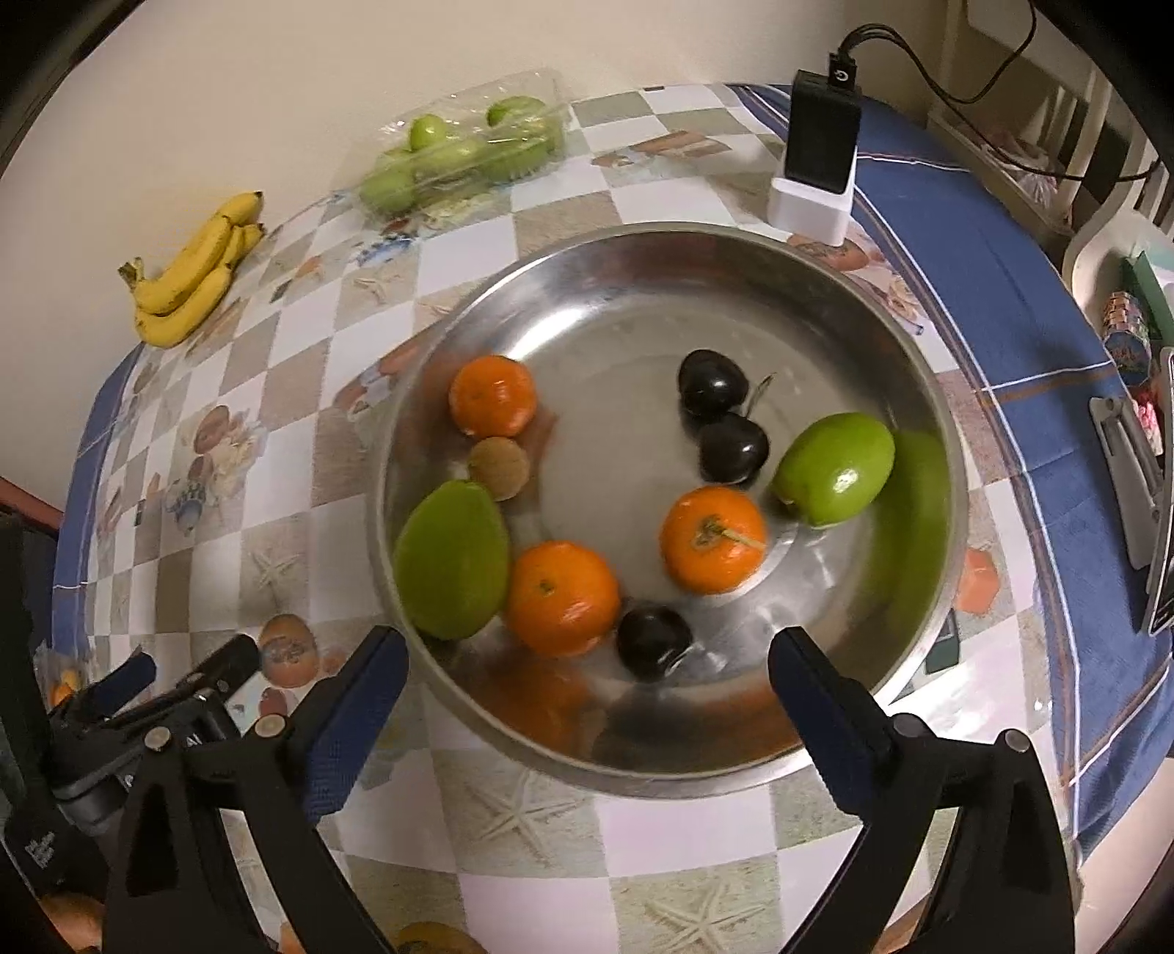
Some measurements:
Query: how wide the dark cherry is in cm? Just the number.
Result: 2.7
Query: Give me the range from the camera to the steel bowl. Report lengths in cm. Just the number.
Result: 13.5
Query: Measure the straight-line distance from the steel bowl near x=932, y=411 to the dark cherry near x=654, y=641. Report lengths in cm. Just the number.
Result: 14.0
